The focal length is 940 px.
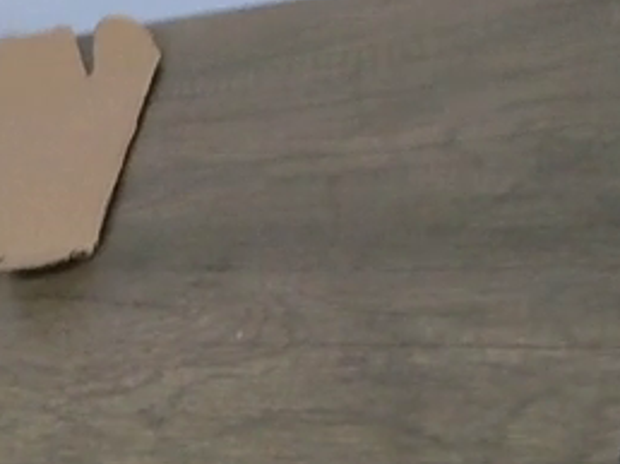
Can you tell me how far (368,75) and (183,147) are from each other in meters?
0.10

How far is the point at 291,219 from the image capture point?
0.42m

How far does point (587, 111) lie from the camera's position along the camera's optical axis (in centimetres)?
43.1

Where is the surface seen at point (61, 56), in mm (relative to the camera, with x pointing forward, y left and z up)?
(592, 162, 114)

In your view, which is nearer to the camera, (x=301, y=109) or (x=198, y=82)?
(x=301, y=109)

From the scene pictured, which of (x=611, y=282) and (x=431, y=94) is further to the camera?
(x=431, y=94)

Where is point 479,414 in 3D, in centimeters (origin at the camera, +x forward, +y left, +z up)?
(32.3, -5.3, -5.8)

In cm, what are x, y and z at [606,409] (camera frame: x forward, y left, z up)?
(31.3, -9.0, -5.4)

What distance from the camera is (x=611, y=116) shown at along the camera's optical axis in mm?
424

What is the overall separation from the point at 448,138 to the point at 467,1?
0.13 meters

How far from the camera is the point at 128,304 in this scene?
405 mm

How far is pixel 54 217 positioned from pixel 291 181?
0.400 feet

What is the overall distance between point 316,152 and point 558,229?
12.6 cm

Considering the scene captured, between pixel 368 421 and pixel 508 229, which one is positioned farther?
pixel 508 229

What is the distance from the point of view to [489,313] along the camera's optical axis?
1.163 ft

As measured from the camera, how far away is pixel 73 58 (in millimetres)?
589

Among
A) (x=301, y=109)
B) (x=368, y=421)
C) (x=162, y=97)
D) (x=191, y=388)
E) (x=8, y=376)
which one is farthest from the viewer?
(x=162, y=97)

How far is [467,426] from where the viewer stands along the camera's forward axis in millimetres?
320

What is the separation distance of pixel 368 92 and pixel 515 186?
4.44 inches

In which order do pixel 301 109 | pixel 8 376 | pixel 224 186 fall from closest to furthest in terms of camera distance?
pixel 8 376 < pixel 224 186 < pixel 301 109

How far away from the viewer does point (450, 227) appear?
39.4 cm

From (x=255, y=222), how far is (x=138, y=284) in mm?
60

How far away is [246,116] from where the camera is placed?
499mm
